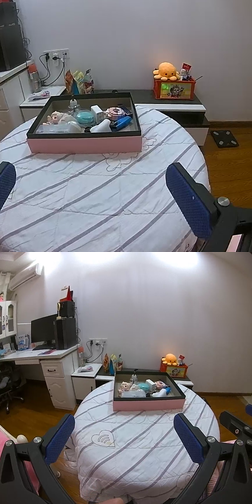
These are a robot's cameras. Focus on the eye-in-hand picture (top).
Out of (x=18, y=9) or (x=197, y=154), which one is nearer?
(x=197, y=154)

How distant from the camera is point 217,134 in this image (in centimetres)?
164.9

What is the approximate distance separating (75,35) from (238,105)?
5.715ft

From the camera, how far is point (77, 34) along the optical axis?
4.358 ft

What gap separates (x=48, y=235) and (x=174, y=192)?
0.814 feet

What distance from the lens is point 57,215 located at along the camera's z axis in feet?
0.909

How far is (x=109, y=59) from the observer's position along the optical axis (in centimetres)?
145.4

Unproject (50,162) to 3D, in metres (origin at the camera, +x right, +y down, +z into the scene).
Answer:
(-0.176, 0.089, 0.392)

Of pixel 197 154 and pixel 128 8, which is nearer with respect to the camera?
pixel 197 154

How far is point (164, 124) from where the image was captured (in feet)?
1.747

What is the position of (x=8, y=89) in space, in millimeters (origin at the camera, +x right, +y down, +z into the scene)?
(-868, -269, 1111)

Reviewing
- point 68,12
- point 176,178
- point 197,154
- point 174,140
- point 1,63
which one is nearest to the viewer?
point 176,178

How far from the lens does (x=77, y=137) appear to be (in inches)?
15.80

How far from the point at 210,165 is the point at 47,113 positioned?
50.79 inches

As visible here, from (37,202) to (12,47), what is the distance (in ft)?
4.533

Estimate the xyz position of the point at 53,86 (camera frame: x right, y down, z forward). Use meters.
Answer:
(-0.670, -0.372, 1.563)

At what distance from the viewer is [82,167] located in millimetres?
385

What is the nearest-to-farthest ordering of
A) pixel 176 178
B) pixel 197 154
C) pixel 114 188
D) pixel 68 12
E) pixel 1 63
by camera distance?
pixel 176 178
pixel 114 188
pixel 197 154
pixel 1 63
pixel 68 12

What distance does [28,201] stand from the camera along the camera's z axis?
290 mm

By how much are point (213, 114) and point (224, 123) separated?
0.635ft

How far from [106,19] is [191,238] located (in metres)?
1.485

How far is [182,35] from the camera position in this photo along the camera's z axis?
4.372 feet

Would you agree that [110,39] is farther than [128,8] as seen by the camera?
Yes
